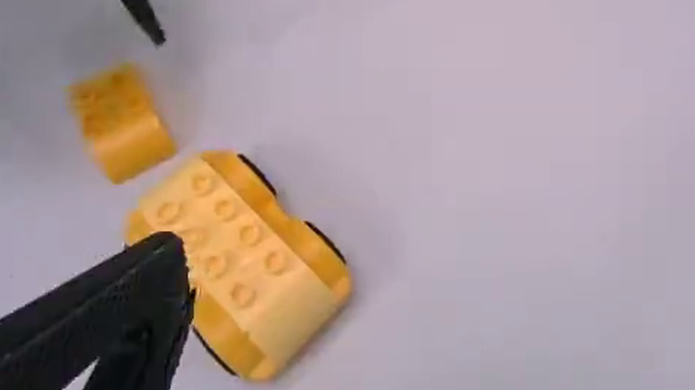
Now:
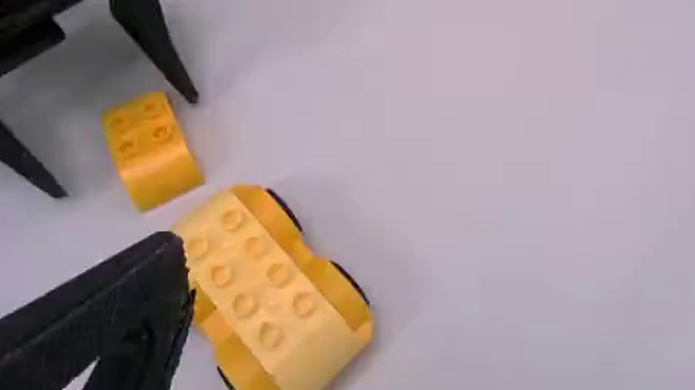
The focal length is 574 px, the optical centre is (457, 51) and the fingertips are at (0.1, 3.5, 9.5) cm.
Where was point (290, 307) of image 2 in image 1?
[263, 266]
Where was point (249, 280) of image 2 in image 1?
[221, 242]
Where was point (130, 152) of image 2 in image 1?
[98, 124]
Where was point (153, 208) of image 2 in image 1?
[125, 180]
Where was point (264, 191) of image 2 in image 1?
[236, 156]
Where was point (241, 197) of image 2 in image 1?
[211, 162]
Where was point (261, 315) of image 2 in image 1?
[233, 274]
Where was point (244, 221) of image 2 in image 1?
[214, 186]
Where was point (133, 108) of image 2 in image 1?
[101, 81]
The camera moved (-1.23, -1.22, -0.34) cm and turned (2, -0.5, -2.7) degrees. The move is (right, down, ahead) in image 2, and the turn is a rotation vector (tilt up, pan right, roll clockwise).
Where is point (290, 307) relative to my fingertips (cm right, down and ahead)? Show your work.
Same point in image 1: (263, 266)
Lens distortion: small
Corrected for the turn = (263, 266) rotated by (-2, 0.5, 2.7) degrees = (256, 279)
Parallax in x = 256 - 290 = -34 px
Pixels from centre = 256 - 457 = -201 px
Depth = (focal length * move right - pixels from centre * move ahead) / parallax = (574 * (-1.23) - (-201) * (-0.34)) / (-34) = (-706.02 - 68.34) / (-34) = -774.36 / (-34) = 22.8 cm
Right of the camera = (x - centre x) * depth / focal length = (290 - 457) * 22.8 / 574 = -6.6 cm
Down from the camera = (y - centre y) * depth / focal length = (307 - 51) * 22.8 / 574 = 10.2 cm
From the fingertips = (right, down, depth) - fingertips = (-6.6, 10.2, 22.8) - (0.1, 3.5, 9.5) = (-6.7, 6.7, 13.3) cm
Between the fingers? no
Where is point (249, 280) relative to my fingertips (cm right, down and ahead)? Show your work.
Same point in image 1: (221, 242)
Lens distortion: small
Corrected for the turn = (221, 242) rotated by (-2, 0.5, 2.7) degrees = (215, 252)
Parallax in x = 215 - 249 = -34 px
Pixels from centre = 215 - 457 = -242 px
Depth = (focal length * move right - pixels from centre * move ahead) / parallax = (574 * (-1.23) - (-242) * (-0.34)) / (-34) = (-706.02 - 82.28) / (-34) = -788.3 / (-34) = 23.2 cm
Right of the camera = (x - centre x) * depth / focal length = (249 - 457) * 23.2 / 574 = -8.4 cm
Down from the camera = (y - centre y) * depth / focal length = (280 - 51) * 23.2 / 574 = 9.3 cm
From the fingertips = (right, down, depth) - fingertips = (-8.4, 9.3, 23.2) - (0.1, 3.5, 9.5) = (-8.5, 5.8, 13.7) cm
Between the fingers? no
